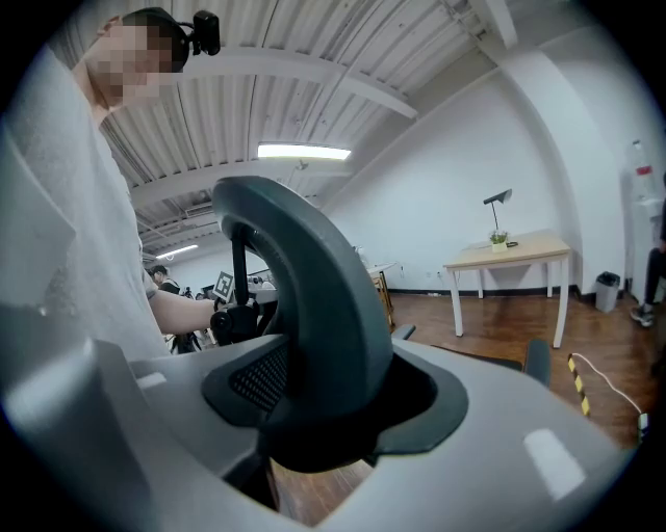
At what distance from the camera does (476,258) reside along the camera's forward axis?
103.9 centimetres

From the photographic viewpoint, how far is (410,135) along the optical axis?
1860 millimetres

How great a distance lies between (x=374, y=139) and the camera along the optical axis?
2307mm

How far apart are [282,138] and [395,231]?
2387 mm

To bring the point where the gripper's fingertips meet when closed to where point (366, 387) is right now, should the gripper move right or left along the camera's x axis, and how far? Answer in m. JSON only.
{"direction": "right", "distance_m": 0.022}

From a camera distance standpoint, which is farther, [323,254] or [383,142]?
[383,142]

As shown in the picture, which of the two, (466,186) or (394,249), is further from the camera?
(394,249)

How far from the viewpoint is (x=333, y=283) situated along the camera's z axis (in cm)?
6.3

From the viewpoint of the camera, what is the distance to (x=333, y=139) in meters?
2.243

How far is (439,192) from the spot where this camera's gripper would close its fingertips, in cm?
249.3

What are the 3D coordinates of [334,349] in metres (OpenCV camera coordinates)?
(0.000, 0.041, 0.066)

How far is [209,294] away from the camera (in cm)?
415.4

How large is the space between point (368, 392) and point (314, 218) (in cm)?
8.6

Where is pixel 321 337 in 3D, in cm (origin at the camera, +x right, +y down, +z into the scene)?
(-0.6, 3.6, 7.0)

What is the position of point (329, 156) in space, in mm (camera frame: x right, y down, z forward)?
(-65, -1371, 1826)

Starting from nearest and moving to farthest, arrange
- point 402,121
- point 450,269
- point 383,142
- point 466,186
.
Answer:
point 450,269 < point 466,186 < point 402,121 < point 383,142

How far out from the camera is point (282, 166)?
2301mm

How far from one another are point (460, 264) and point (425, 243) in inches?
50.78

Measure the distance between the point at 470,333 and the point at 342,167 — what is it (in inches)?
133.08

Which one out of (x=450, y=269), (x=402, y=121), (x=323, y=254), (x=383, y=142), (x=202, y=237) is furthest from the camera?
(x=202, y=237)

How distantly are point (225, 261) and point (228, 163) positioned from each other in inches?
124.68

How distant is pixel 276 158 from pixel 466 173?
279.5cm

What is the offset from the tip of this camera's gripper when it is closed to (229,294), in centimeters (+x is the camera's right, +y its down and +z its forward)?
(-22.7, 2.2, 20.2)

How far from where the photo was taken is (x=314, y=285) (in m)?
0.068

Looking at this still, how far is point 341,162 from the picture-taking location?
2.946 meters

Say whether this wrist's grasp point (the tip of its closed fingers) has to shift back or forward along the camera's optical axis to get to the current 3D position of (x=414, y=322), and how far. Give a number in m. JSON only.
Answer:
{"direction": "forward", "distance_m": 1.680}

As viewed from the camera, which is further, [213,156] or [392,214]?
[392,214]
